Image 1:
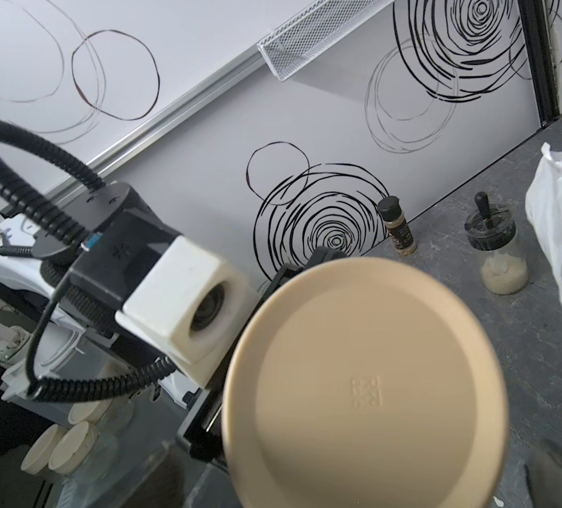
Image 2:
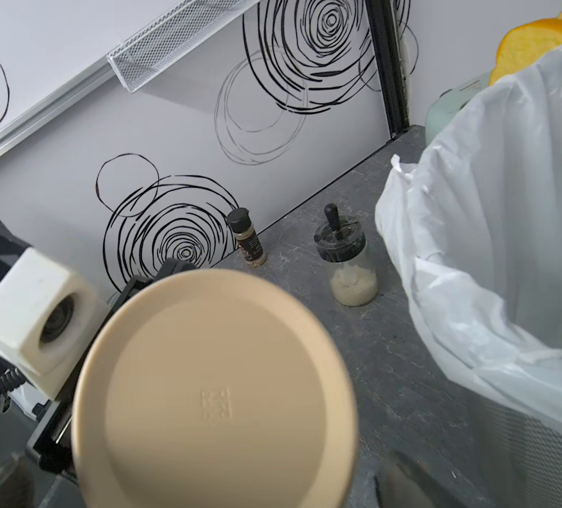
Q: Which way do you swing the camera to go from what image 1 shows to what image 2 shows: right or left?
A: right
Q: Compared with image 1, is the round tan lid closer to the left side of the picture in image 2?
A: yes
